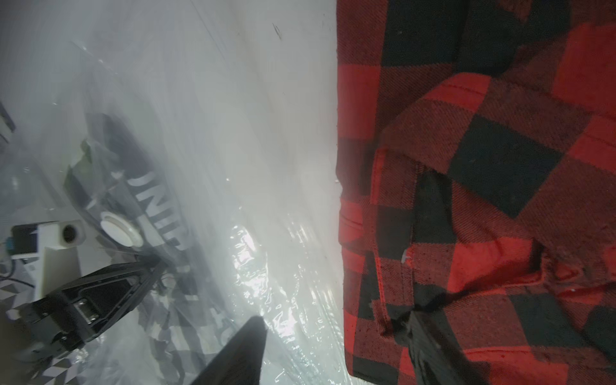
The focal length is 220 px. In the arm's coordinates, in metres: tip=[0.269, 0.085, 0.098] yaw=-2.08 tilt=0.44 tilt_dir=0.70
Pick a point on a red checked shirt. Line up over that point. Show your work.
Red checked shirt: at (475, 170)
Spot straight below the gripper: (358, 241)
Error right in the picture ≈ 0.057 m
Error up in the picture ≈ 0.056 m
Picture right, in the arm's axes = (cos(yaw), sin(yaw)) = (cos(-2.08), sin(-2.08)) = (-0.487, -0.873)
Picture up, in the arm's axes = (-sin(yaw), cos(yaw)) = (0.873, -0.487)
Move = error right · picture right + error up · picture up = 0.057 · (-0.487, -0.873) + 0.056 · (0.873, -0.487) = (0.021, -0.077) m
Goal = tip + move = (0.269, 0.085) + (0.021, -0.077) = (0.290, 0.008) m
Length of the move = √(0.021² + (-0.077)²) = 0.080 m
Lined up already (within 0.02 m)? 0.080 ≥ 0.02, so no
